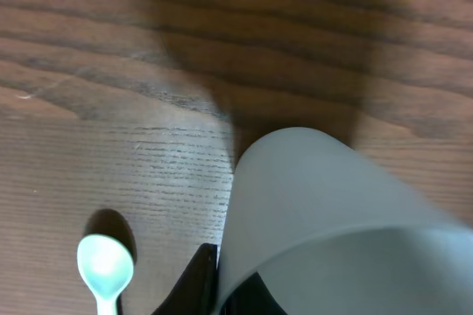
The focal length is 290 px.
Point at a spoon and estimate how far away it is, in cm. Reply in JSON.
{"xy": [104, 259], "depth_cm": 16.5}
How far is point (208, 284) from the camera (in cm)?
7.1
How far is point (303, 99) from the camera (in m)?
0.13
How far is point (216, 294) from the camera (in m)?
0.07
